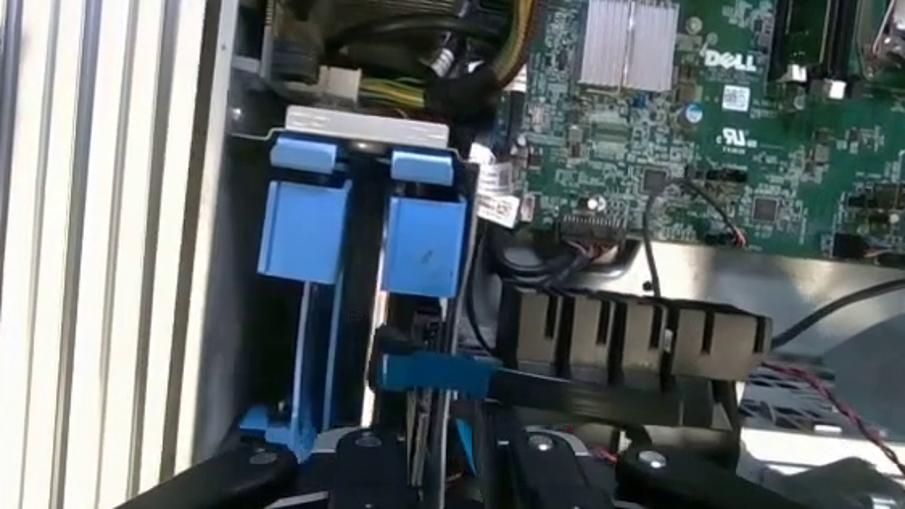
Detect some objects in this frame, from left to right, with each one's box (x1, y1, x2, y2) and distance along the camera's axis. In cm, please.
- black cable bundle: [325, 13, 501, 58]; 22.6 cm
- black cable bundle: [464, 224, 589, 358]; 30.3 cm

